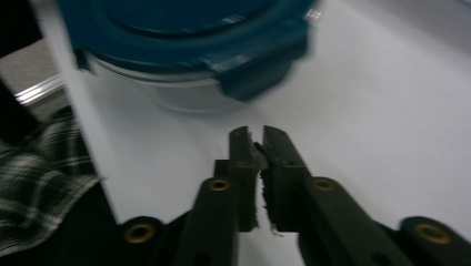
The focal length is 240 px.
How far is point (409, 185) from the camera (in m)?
0.139
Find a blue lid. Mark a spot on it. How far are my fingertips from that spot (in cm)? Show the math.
Where the fingertips would meet: pixel (254, 146), depth ~ 11.2 cm
Blue lid: pixel (152, 36), depth ~ 11.6 cm
Ahead = object depth - fingertip depth = 11.6 - 11.2 = 0.4 cm
Right of the fingertips ~ -4.8 cm
Down from the fingertips ~ -5.3 cm
Total distance = sqrt(ahead**2 + right**2 + down**2) = sqrt(0.4**2 + (-4.8)**2 + (-5.3)**2) = 7.2 cm
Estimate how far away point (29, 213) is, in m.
0.229
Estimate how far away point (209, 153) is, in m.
0.159
